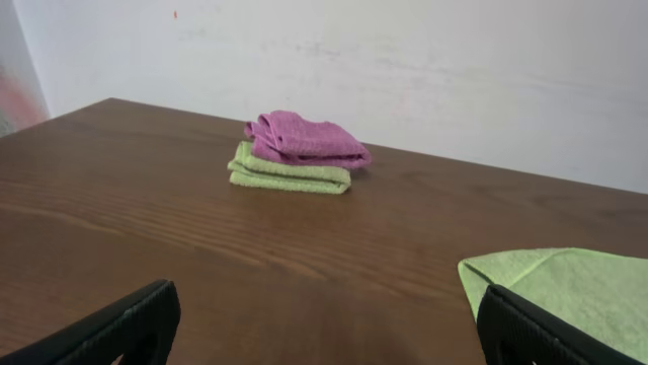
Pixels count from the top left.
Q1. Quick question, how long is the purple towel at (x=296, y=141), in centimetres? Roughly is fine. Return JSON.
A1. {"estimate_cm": 17}

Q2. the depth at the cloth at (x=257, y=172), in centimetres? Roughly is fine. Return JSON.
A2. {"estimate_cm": 44}

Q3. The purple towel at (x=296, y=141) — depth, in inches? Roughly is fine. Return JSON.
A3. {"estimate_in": 17}

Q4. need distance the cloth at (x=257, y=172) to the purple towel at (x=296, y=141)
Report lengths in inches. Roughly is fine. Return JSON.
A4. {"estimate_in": 3}

